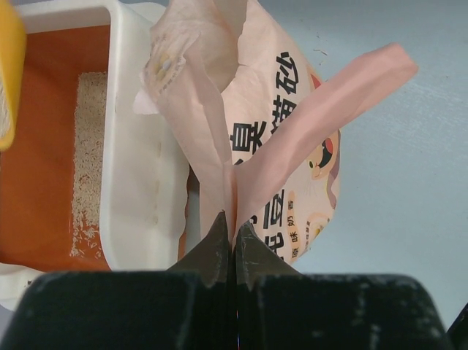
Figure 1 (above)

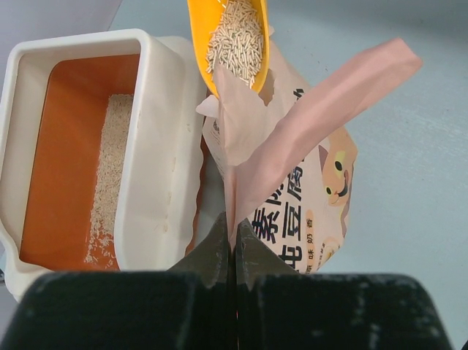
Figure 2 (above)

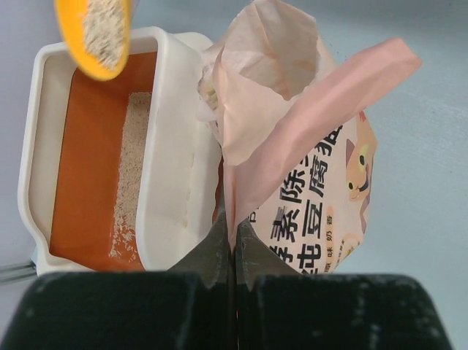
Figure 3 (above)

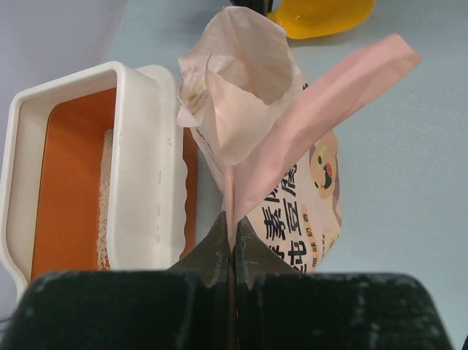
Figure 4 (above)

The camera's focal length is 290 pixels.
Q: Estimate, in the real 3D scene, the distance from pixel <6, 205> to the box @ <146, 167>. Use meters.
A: 0.234 metres
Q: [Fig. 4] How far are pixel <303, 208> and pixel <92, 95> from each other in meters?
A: 0.375 metres
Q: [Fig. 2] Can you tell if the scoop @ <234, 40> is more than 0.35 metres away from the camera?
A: nope
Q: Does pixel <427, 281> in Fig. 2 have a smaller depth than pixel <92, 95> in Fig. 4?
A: yep
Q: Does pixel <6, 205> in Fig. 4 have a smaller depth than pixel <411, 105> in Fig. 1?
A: nope
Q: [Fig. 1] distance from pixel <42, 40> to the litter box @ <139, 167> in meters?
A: 0.245 metres
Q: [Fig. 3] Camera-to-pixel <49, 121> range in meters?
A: 0.412 metres
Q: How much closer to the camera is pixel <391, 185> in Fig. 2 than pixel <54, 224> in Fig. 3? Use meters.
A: 0.099 metres
